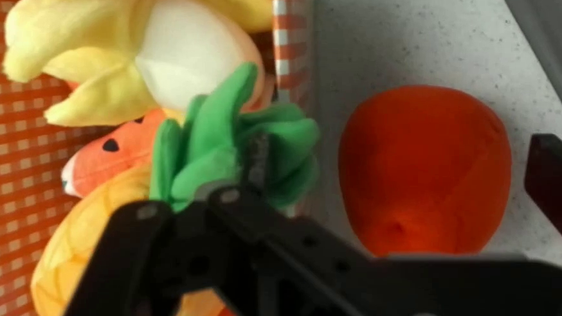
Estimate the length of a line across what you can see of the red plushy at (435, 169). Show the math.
Physical size ≈ 7.2 cm
Edges: (338, 172), (511, 168)
Size in pixels = sqrt((511 - 338)^2 + (172 - 168)^2) = 173 px
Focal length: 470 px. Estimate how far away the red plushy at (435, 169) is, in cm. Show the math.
Depth = focal length * physical size / size in pixels = 470 * 7.2 / 173 = 19.6 cm
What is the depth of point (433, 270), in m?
0.092
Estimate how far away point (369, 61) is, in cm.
25.6
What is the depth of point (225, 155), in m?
0.140
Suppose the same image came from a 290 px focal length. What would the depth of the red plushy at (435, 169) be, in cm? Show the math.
Depth = focal length * physical size / size in pixels = 290 * 7.2 / 173 = 12.1 cm
